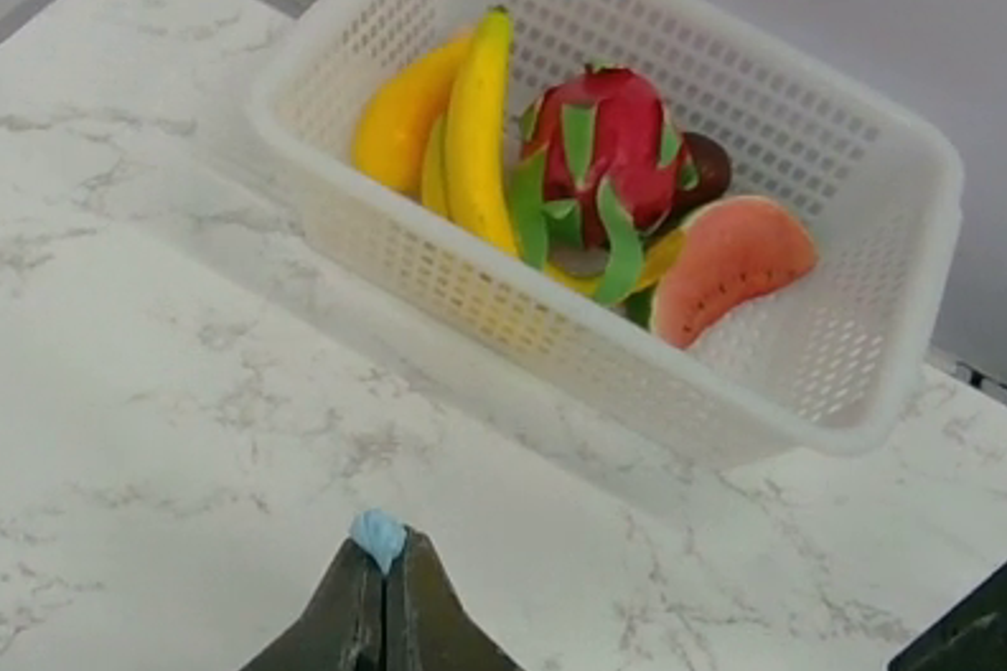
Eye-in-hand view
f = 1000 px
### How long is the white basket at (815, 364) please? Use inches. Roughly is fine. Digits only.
14

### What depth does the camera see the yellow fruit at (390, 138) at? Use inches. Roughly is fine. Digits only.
22

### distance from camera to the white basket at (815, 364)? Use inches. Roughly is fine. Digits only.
21

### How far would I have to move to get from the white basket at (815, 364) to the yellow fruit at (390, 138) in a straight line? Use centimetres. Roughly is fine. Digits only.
26

